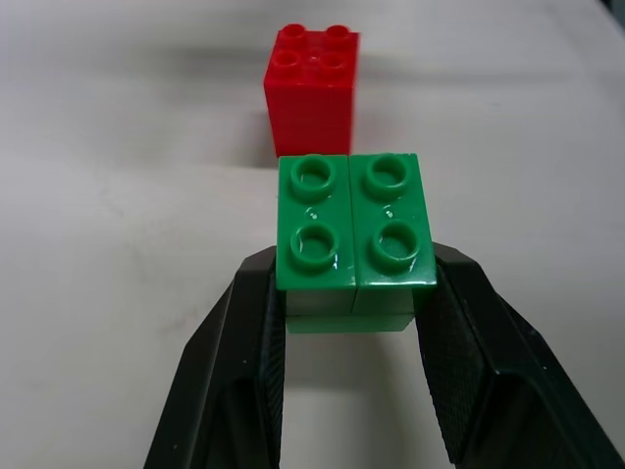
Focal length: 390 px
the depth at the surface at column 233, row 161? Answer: Roughly 0.154 m
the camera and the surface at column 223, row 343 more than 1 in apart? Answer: Yep
